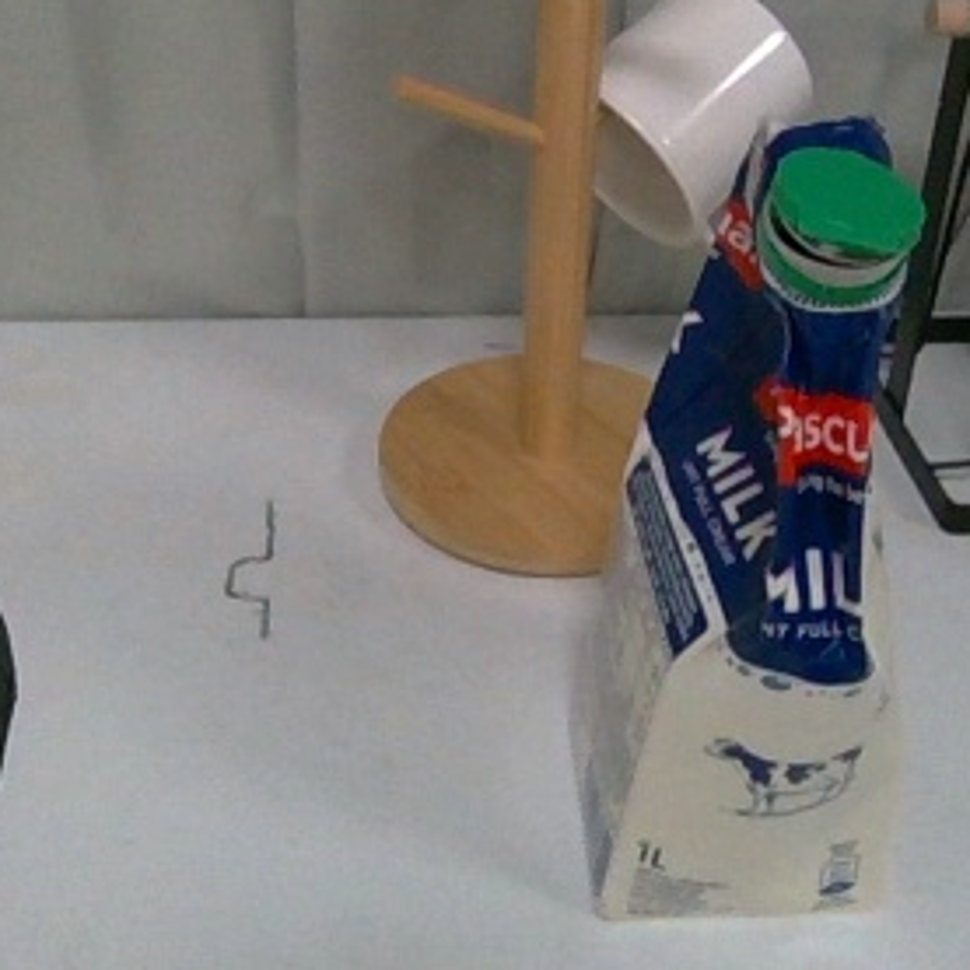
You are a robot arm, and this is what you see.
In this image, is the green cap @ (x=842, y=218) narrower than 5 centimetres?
Yes.
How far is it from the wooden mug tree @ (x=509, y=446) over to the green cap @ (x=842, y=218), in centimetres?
They're about 26.2 centimetres apart.
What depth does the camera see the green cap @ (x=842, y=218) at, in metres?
Estimated at 0.266 metres.
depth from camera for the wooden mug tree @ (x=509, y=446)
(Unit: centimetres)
That's 51.4 centimetres.
